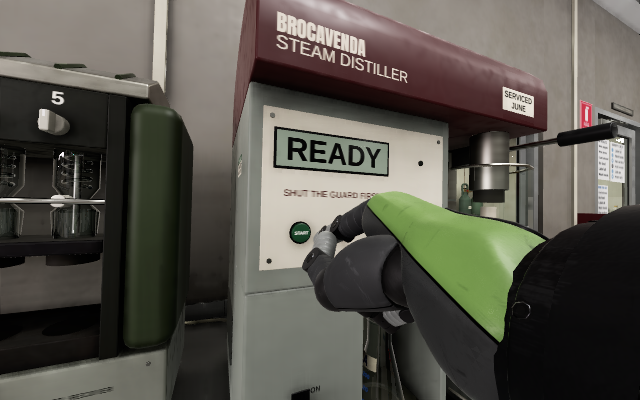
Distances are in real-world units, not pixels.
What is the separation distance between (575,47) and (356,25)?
7.800 feet

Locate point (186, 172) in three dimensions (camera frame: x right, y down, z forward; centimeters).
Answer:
(-23.2, -4.8, 42.0)

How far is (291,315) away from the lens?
0.27 meters

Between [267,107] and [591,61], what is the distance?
273.0cm

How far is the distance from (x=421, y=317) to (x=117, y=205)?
0.39 meters

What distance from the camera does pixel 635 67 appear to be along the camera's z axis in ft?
6.88

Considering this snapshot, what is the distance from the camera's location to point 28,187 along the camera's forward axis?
1.287ft

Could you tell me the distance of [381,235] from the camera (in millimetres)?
97

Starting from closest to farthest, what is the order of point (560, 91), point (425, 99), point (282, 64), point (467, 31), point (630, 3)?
point (282, 64) < point (425, 99) < point (467, 31) < point (560, 91) < point (630, 3)

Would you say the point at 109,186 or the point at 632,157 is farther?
the point at 632,157

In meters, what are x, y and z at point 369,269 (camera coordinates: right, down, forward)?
(0.018, 0.025, 0.088)

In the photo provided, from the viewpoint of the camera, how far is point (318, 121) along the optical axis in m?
0.29

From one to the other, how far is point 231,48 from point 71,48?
1.369ft

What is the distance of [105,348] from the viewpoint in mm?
314

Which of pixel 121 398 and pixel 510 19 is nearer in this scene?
pixel 121 398

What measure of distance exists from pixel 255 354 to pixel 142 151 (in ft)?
0.97

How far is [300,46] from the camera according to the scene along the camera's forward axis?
0.24m

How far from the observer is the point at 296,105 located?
0.28 metres

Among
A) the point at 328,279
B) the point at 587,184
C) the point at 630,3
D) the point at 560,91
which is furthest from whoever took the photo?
the point at 630,3

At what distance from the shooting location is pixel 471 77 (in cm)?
33.5

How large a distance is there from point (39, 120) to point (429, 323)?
423 millimetres

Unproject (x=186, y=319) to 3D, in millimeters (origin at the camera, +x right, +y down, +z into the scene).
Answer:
(-409, 366, 739)

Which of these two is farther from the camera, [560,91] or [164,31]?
[560,91]
